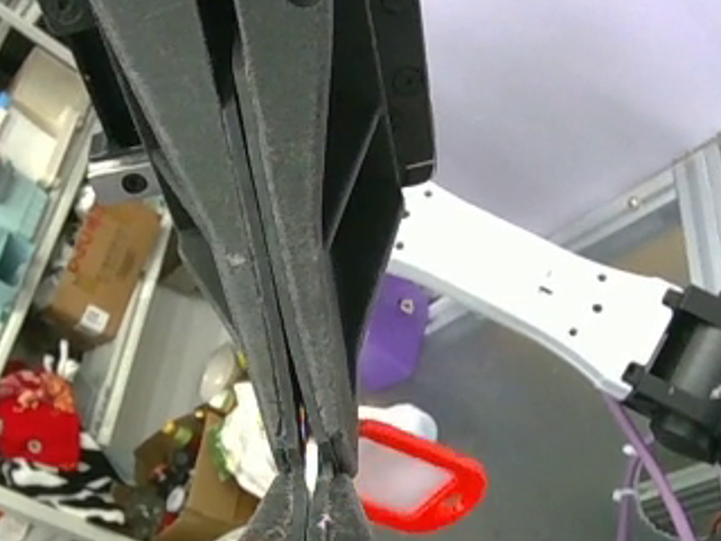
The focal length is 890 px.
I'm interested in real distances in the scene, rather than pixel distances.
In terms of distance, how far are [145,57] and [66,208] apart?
236.3 cm

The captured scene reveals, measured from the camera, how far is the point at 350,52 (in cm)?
17.0

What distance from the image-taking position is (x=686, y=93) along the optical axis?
2.369 ft

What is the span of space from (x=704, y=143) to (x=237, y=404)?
1653 millimetres

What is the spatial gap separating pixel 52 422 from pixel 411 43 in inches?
77.71

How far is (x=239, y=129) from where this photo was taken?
0.146 m

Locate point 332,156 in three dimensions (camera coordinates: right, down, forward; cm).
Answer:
(-0.5, -2.1, 16.7)

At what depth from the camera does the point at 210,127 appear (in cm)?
14.6

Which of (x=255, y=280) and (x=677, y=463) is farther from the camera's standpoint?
(x=677, y=463)

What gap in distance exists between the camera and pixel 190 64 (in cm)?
14.6

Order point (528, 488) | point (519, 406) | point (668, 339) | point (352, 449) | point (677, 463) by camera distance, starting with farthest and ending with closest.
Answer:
point (519, 406)
point (528, 488)
point (677, 463)
point (668, 339)
point (352, 449)

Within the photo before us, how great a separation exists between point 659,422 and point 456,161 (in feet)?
1.247

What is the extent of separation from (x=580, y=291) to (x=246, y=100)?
14.80 inches

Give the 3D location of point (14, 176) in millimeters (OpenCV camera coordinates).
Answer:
(-884, -236, 2288)

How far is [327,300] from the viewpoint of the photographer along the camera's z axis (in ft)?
0.476

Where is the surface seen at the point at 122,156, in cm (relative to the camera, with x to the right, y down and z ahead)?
(-5.4, -2.5, 20.3)

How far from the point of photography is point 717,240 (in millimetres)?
692

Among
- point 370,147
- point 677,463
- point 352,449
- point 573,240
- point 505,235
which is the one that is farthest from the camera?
point 573,240

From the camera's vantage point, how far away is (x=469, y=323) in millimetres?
879

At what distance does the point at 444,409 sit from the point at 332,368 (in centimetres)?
71.3

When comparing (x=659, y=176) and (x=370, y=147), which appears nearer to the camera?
(x=370, y=147)

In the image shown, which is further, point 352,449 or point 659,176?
point 659,176

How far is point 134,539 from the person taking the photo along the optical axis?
2169 mm
